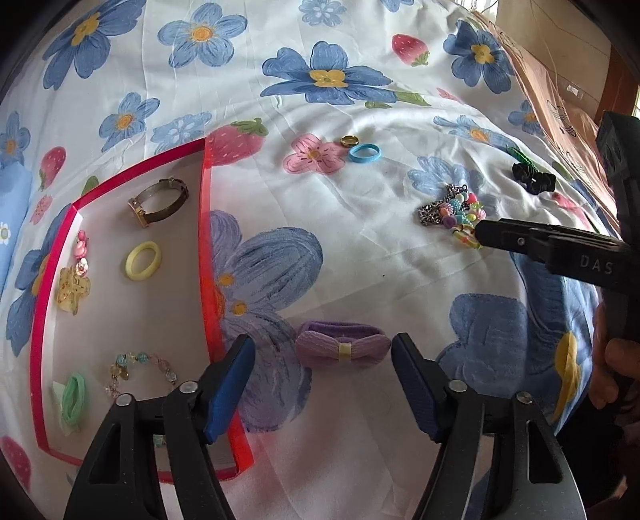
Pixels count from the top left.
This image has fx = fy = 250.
Does the watch at <158, 202> or the red-rimmed tray at <203, 224> sit farther from the camera? Answer: watch
I need to know which is nearer the camera, point <275, 228> or point <406, 100>. Answer: point <275, 228>
How far do you reckon point <144, 185> is from the red-rimmed tray at <203, 224>? Use cm. Answer: 14.8
Looking at this photo, what's the depth of point <205, 170>? Use cm. Answer: 18.3
Which object has the greater depth, point <217, 143> or point <144, 185>? Answer: point <217, 143>
What is the distance between the camera and point <401, 124>? Use cm. Answer: 30.8
